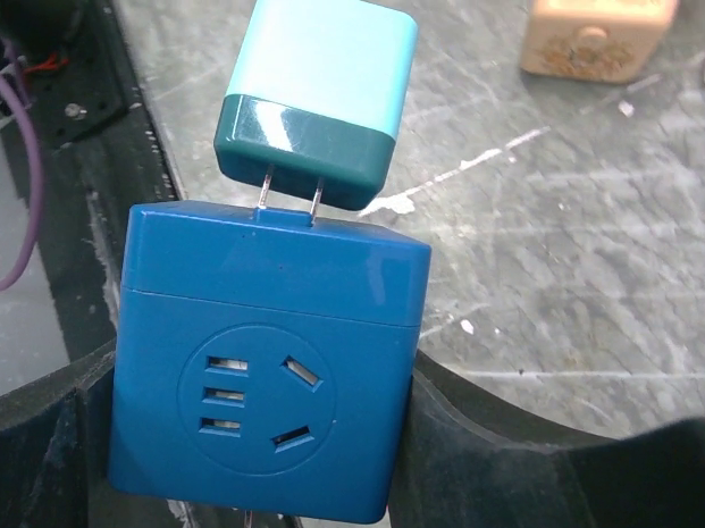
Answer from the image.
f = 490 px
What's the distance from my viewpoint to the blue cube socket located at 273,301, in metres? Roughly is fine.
0.09 m
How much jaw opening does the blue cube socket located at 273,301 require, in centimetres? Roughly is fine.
6 cm
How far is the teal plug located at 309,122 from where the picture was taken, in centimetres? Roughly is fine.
11 cm
